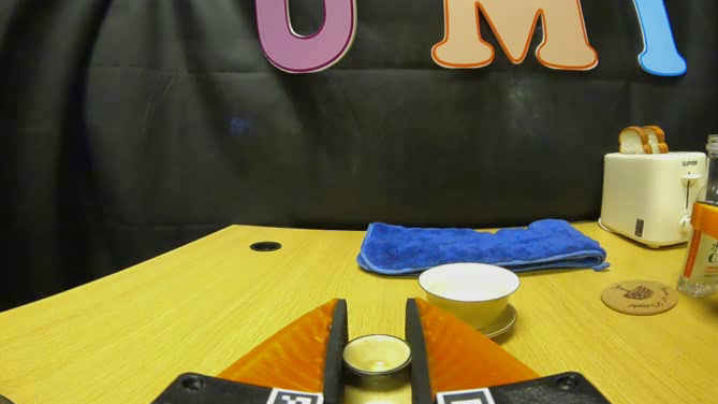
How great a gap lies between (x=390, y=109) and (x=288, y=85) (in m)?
0.210

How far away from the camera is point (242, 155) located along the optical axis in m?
0.671

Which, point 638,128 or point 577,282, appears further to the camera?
point 638,128

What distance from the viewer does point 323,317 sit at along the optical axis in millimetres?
138

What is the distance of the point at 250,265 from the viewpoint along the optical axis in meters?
0.478

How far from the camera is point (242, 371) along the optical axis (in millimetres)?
89

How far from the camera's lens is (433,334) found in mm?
121

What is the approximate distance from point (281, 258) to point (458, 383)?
46.2 centimetres

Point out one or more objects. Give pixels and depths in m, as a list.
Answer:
- teacup lid (376, 359): 0.113 m
- uncovered teacup (468, 289): 0.273 m
- coaster (640, 297): 0.266 m
- wooden table (141, 312): 0.289 m
- folded blue towel (482, 246): 0.426 m

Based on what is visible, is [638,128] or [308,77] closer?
[638,128]

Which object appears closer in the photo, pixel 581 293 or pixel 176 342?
pixel 176 342

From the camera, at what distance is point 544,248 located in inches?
15.44

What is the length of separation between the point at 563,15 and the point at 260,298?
0.728m

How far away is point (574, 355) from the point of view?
21.4 cm

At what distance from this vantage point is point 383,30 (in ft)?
1.817

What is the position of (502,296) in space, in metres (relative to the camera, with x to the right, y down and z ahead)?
(0.112, 0.089, 0.250)

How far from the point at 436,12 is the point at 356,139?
1.027 feet

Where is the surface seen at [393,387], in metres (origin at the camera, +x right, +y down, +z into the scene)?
(0.010, 0.072, 0.101)
